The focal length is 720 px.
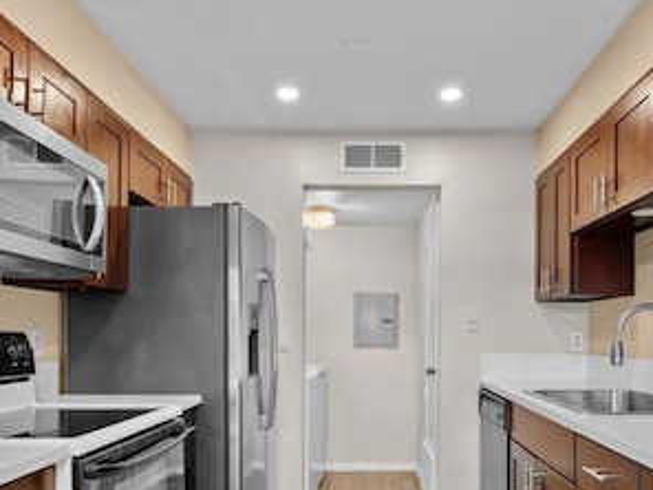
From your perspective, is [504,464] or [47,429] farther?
[504,464]

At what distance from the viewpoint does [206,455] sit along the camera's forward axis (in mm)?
3189

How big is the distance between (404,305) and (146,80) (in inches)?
128

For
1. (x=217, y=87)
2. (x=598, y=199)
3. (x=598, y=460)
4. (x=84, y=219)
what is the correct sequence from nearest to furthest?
(x=598, y=460) < (x=84, y=219) < (x=598, y=199) < (x=217, y=87)

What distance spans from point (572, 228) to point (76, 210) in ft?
7.65

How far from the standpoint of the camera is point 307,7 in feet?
9.78

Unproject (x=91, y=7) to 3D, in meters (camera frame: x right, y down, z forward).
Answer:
(-0.93, -0.93, 3.06)

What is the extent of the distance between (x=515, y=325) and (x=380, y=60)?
182cm

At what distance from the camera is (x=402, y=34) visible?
318cm

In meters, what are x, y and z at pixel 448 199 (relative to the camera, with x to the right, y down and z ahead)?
(0.76, -0.27, 4.43)

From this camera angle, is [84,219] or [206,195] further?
[206,195]

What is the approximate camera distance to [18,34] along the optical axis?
90.9 inches

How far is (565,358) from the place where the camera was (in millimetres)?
4205

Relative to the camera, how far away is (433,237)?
4.73 metres

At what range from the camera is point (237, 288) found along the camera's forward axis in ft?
10.8

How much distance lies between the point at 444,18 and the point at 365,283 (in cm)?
353

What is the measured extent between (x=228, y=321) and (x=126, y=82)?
1.25 meters

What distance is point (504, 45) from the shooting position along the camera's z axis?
10.7ft

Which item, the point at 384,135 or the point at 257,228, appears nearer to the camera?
the point at 257,228

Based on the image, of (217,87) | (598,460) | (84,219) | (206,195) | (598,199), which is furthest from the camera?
(206,195)

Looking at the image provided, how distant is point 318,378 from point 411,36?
2615mm

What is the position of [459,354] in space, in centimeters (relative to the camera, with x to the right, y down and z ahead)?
(82, 67, 430)

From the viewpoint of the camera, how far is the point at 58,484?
1.77 meters
